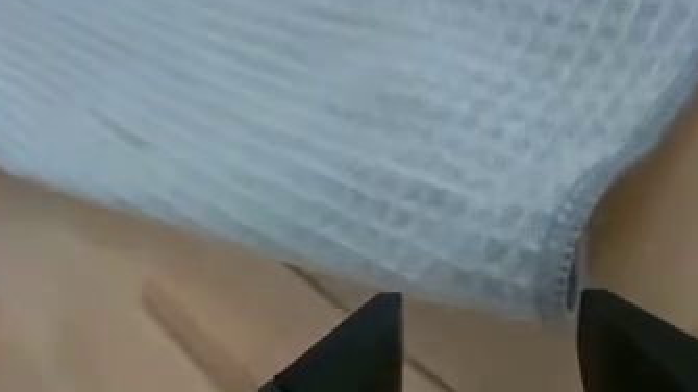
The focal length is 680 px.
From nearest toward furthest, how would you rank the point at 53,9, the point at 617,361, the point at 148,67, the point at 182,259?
the point at 617,361 < the point at 182,259 < the point at 148,67 < the point at 53,9

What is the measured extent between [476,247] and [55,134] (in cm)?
19.4

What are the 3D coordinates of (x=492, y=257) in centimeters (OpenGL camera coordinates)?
(2.8, -1.2, -13.1)

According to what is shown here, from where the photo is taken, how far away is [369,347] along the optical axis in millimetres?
84

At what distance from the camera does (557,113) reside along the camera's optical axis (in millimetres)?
146

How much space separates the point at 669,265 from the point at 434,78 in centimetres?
7.4

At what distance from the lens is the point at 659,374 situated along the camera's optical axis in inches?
2.84

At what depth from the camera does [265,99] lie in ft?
0.68

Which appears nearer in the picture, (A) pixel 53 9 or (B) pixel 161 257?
(B) pixel 161 257

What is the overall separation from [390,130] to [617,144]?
5.8 centimetres

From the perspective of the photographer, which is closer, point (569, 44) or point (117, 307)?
point (569, 44)

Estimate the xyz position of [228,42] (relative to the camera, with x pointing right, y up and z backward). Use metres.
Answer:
(-0.038, 0.050, -0.230)

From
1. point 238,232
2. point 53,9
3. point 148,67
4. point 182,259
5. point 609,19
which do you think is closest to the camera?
point 609,19

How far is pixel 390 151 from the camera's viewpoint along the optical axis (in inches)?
6.53

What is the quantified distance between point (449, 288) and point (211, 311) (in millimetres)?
99

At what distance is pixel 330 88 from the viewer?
192 mm

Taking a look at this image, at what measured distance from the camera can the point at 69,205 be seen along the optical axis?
0.28m

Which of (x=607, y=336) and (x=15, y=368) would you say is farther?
(x=15, y=368)

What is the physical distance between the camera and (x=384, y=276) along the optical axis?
0.499 ft

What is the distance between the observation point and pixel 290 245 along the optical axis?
0.18m

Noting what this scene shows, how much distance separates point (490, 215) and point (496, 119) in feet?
0.09

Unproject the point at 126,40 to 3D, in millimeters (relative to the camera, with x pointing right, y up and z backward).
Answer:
(-82, 58, -269)

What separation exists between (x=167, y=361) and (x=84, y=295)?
5.5 cm
